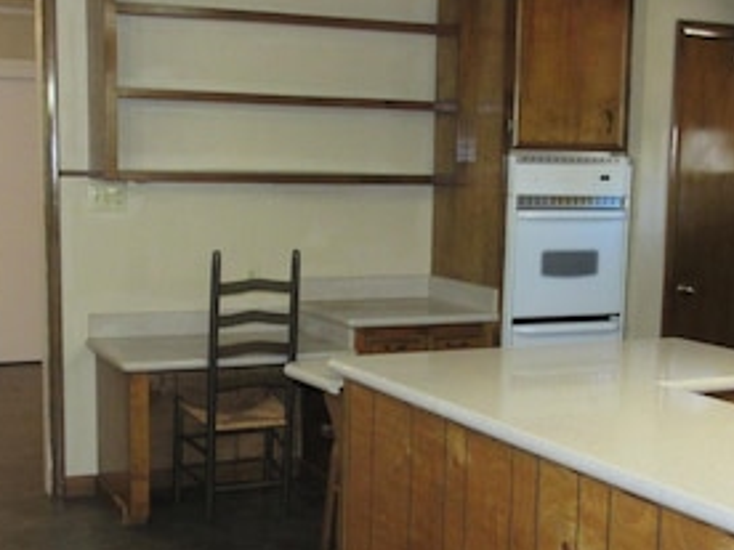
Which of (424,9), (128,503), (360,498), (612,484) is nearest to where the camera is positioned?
(612,484)

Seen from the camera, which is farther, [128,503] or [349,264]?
[349,264]

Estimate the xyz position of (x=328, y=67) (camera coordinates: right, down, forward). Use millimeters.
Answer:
(-174, -930, 5625)

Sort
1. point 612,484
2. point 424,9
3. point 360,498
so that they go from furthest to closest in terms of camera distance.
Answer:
point 424,9
point 360,498
point 612,484

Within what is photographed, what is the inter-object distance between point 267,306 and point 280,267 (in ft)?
0.64

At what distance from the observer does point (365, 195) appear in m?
5.81

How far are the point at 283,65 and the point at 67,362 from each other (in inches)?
63.5

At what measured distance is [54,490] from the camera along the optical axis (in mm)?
5288

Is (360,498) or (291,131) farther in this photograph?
(291,131)

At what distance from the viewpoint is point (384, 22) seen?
5.53 meters

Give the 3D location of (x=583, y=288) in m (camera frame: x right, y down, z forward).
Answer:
(0.97, 0.06, 5.50)

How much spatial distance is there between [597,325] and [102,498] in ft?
7.61

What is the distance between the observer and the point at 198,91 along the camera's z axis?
5.21 metres

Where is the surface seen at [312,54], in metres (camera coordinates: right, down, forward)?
(-0.24, -0.98, 5.60)

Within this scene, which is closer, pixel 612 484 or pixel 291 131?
pixel 612 484

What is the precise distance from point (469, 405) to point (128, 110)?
292cm

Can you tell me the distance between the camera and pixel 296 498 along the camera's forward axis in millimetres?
5284

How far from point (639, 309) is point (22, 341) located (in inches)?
184

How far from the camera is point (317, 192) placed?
5707 mm

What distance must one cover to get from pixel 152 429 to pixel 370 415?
2.35m

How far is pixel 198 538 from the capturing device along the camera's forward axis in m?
4.74

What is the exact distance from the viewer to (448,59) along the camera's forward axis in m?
5.71

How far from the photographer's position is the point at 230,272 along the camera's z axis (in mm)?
5534
